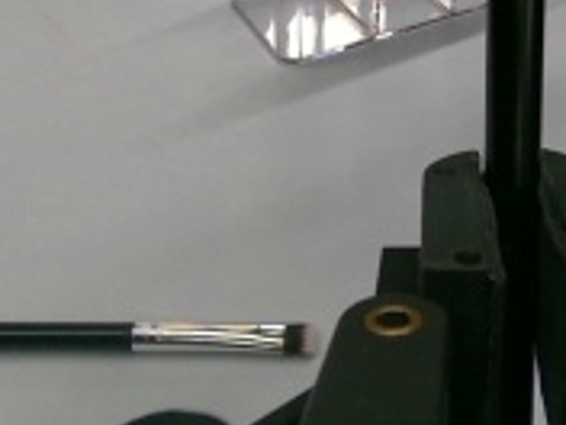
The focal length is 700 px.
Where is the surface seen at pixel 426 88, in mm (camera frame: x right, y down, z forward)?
(58, -50, 277)

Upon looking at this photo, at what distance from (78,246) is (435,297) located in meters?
0.177

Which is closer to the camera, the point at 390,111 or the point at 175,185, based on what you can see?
the point at 175,185

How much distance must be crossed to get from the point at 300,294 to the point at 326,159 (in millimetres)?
58

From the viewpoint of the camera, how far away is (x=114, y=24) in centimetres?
30.8

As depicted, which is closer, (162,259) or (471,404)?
(471,404)

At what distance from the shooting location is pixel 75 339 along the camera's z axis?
0.206 meters

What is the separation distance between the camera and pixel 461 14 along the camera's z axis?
310 millimetres

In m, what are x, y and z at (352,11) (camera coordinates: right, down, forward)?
(0.028, -0.081, 0.279)

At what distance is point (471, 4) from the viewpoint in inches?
12.13

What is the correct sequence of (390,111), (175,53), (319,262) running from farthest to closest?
1. (175,53)
2. (390,111)
3. (319,262)

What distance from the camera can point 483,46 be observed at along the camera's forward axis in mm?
294

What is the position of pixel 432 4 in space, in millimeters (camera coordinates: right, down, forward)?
(65, -91, 296)

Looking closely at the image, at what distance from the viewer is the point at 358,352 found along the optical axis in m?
0.064

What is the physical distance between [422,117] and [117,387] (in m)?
0.142

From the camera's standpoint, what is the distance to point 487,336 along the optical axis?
7.0 cm

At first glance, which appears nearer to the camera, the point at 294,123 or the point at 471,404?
the point at 471,404

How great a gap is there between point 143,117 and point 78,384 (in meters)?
0.105

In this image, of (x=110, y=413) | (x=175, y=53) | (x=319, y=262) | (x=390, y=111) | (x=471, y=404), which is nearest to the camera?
(x=471, y=404)

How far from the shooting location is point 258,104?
272 millimetres

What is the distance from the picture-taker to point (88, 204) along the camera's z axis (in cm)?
24.3

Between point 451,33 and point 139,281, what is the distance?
172mm
